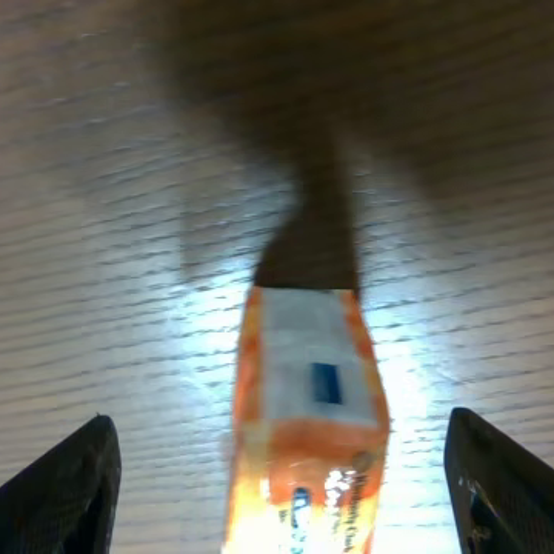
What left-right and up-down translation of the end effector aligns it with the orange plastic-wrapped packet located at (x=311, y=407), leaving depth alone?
right by 1 cm / up by 2 cm
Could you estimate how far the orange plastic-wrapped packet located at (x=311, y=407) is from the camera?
~8 cm
